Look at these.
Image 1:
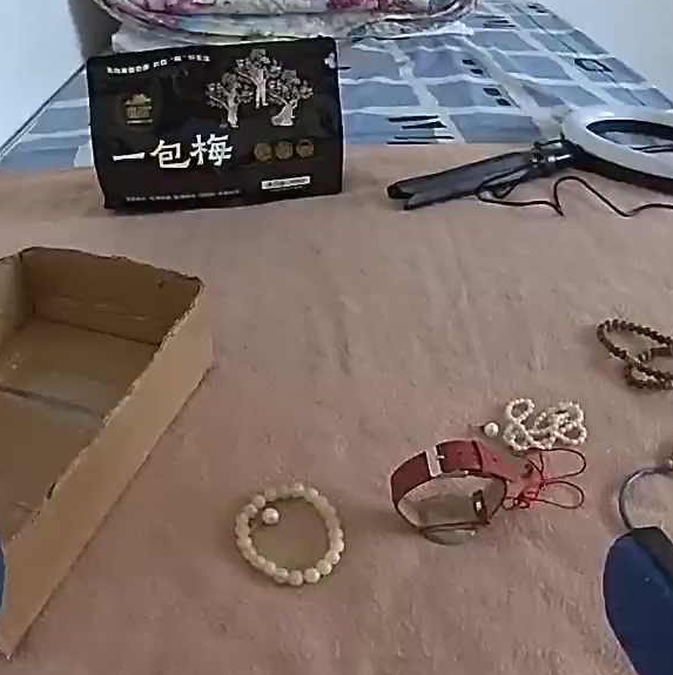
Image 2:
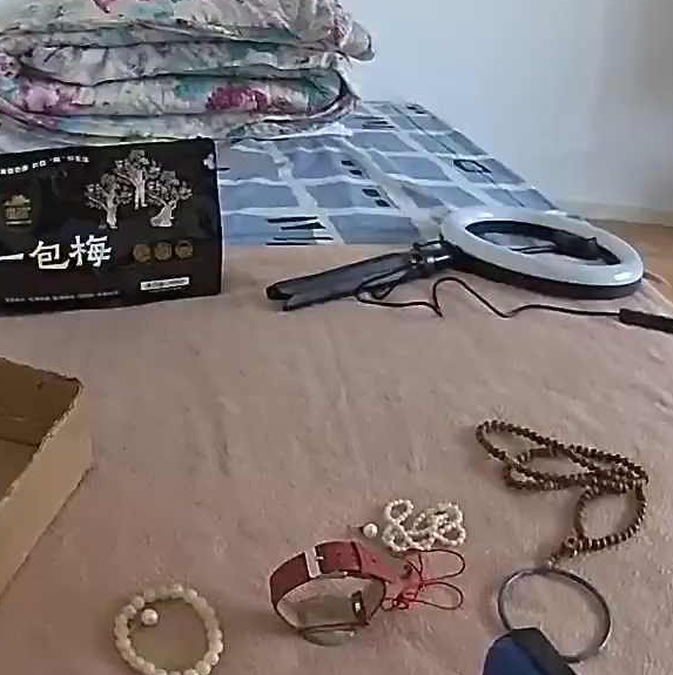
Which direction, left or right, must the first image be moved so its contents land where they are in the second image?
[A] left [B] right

[A]

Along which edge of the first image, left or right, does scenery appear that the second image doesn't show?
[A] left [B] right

[A]

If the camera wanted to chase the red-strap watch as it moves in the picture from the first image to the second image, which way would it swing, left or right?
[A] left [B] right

[A]

